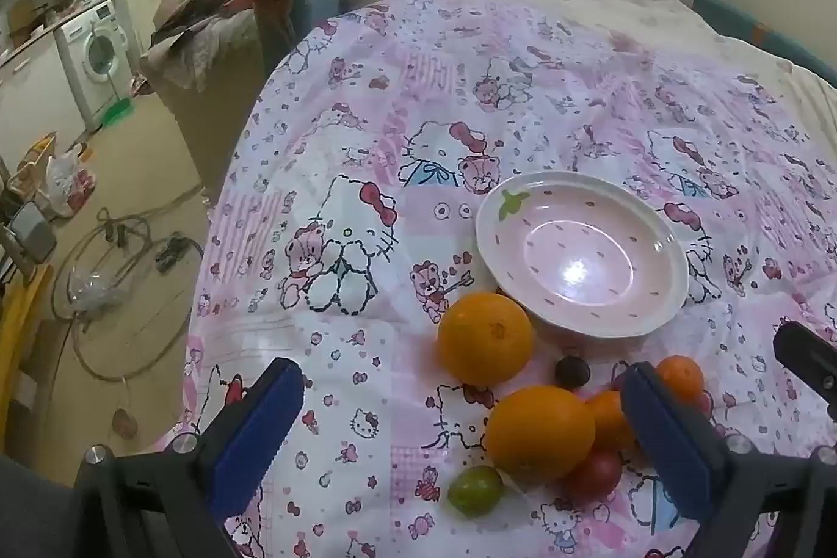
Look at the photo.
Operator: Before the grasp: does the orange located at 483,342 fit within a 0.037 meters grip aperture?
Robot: no
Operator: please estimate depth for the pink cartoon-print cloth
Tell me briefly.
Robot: I'd estimate 0.385 meters.
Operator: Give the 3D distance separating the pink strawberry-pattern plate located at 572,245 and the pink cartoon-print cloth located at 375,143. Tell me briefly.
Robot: Looks like 0.229 meters.
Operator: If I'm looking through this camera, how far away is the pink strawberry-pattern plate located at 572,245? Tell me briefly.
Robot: It's about 0.344 meters away.
